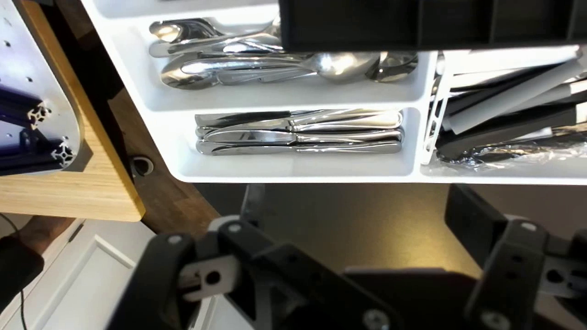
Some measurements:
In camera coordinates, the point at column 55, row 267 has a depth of 59in.
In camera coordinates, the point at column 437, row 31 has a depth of 5in.
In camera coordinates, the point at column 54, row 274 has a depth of 59in.
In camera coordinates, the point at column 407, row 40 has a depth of 5in.
